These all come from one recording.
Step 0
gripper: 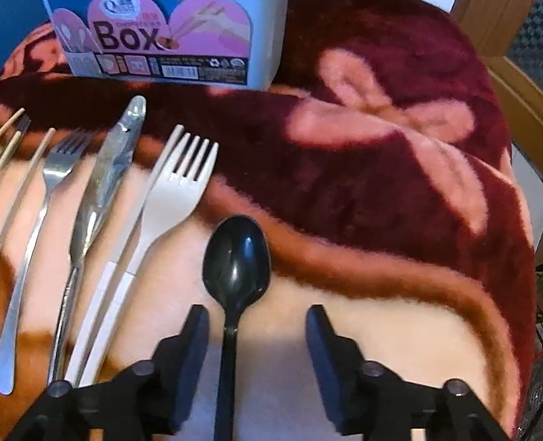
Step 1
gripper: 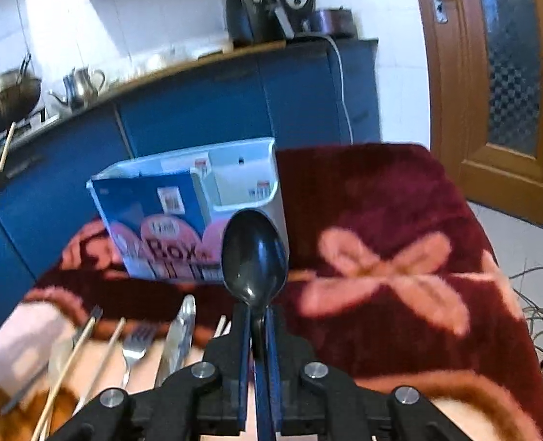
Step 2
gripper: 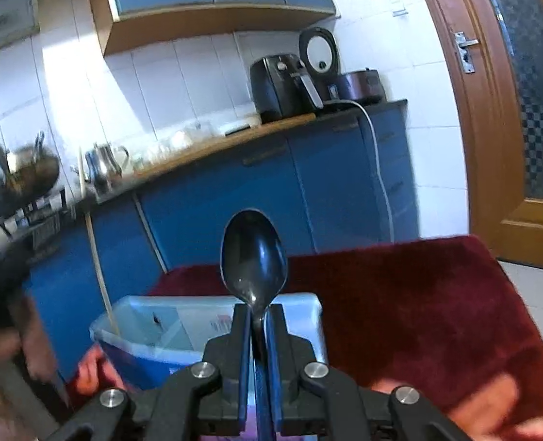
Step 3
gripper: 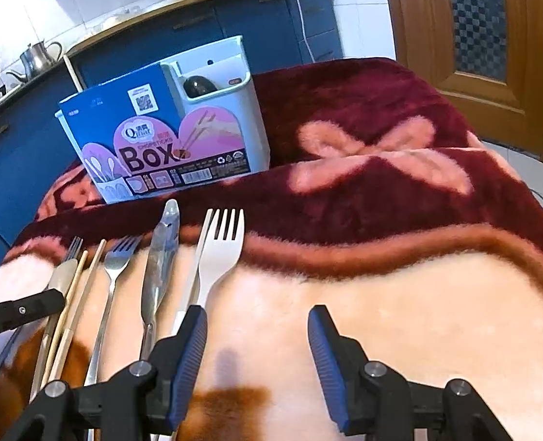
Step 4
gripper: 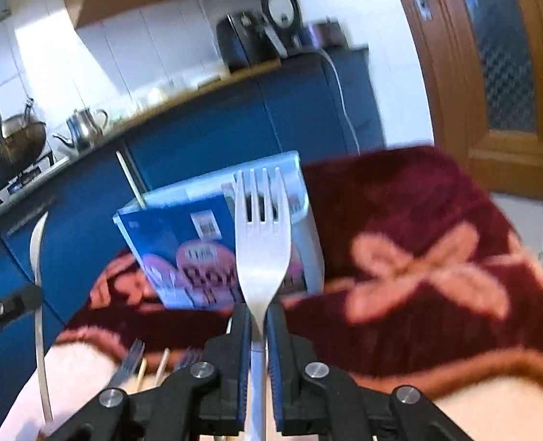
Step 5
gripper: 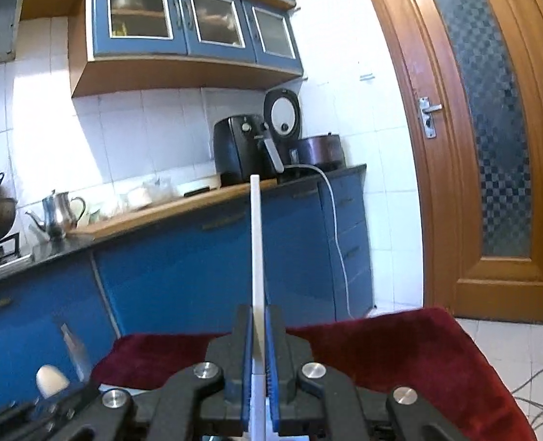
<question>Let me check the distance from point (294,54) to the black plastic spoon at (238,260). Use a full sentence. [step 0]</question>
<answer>The segment joining point (294,54) and the black plastic spoon at (238,260) has a length of 7.3 inches.</answer>
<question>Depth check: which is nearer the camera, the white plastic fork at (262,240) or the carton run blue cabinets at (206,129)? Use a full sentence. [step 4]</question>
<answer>Comparing the white plastic fork at (262,240) with the carton run blue cabinets at (206,129), the nearer to the camera is the white plastic fork.</answer>
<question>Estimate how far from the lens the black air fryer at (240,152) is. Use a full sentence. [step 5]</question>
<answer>Measured from the camera, the black air fryer at (240,152) is 44.1 inches away.</answer>
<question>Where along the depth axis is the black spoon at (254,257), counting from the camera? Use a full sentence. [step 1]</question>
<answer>Seen from the camera, the black spoon at (254,257) lies at a depth of 4.9 inches.</answer>
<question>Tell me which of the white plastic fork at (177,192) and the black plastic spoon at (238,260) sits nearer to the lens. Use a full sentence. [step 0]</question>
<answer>Between the black plastic spoon at (238,260) and the white plastic fork at (177,192), the nearer to the camera turns out to be the black plastic spoon.</answer>
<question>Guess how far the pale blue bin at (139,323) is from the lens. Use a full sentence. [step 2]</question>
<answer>The distance between the lens and the pale blue bin at (139,323) is 10.1 inches.</answer>
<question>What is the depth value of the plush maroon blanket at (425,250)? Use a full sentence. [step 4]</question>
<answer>The distance from the camera to the plush maroon blanket at (425,250) is 10.8 inches.</answer>
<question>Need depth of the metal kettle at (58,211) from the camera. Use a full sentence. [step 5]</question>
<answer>The metal kettle at (58,211) is at a depth of 31.3 inches.</answer>
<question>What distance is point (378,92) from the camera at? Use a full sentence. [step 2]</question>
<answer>From where the picture was taken, point (378,92) is about 48.0 inches away.</answer>
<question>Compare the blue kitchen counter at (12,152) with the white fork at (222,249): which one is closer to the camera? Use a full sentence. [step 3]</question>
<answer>Between the blue kitchen counter at (12,152) and the white fork at (222,249), the lens is nearest to the white fork.</answer>
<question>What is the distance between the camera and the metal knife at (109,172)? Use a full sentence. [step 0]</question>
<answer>The depth of the metal knife at (109,172) is 5.9 inches.</answer>
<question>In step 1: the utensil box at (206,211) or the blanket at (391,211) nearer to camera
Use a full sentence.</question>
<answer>Depth-wise, of the utensil box at (206,211) and the blanket at (391,211), the nearer is the utensil box.</answer>
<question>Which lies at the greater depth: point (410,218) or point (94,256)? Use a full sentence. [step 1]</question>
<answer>Between point (410,218) and point (94,256), the object deeper in the scene is point (94,256).</answer>
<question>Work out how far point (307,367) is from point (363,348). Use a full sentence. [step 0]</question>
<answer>From point (307,367) to point (363,348) it is 1.1 inches.</answer>
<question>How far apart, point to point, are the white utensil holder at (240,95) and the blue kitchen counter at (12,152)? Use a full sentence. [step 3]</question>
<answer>distance from the white utensil holder at (240,95) to the blue kitchen counter at (12,152) is roughly 23.6 inches</answer>
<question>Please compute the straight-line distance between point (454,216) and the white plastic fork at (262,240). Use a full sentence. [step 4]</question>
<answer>The direct distance between point (454,216) and the white plastic fork at (262,240) works out to 10.1 inches.</answer>
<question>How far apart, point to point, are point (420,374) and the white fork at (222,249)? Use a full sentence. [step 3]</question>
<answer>Measured in 3D, the distance from point (420,374) to the white fork at (222,249) is 5.4 inches.</answer>
